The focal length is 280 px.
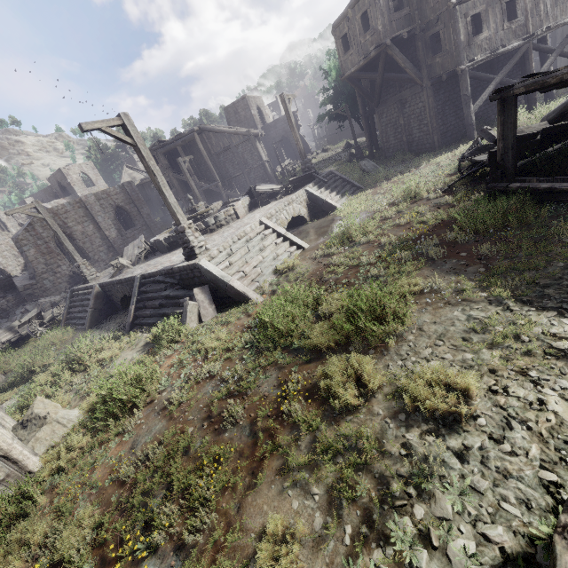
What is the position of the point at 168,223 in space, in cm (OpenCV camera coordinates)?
(-1714, -900, 4203)

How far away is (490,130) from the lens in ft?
38.6

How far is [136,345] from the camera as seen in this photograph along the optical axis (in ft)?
30.3

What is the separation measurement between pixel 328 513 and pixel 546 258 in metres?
5.54

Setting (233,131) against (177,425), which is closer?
(177,425)

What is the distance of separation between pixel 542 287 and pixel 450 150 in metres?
15.3

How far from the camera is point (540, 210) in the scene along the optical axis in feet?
22.1

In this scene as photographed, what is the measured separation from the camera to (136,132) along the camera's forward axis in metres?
8.71

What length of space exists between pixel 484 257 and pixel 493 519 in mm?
5005

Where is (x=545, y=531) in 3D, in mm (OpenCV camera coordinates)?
(2126, 2011, 2311)

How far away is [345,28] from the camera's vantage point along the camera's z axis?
59.0 feet

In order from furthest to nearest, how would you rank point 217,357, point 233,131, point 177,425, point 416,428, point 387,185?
1. point 233,131
2. point 387,185
3. point 217,357
4. point 177,425
5. point 416,428

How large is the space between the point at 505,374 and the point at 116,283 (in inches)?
545

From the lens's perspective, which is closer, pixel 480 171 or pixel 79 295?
pixel 480 171

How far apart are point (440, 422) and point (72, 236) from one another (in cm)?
3515

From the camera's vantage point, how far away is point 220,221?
14.3 metres

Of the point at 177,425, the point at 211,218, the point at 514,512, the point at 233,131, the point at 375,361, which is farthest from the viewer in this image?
the point at 233,131

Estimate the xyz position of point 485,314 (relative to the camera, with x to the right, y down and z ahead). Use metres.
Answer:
(3.30, 0.50, 4.65)

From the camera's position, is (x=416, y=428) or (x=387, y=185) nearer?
(x=416, y=428)

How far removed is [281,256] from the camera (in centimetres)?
1088

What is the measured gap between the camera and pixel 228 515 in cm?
347

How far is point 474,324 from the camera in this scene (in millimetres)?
4469

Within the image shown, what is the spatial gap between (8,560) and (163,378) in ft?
11.0
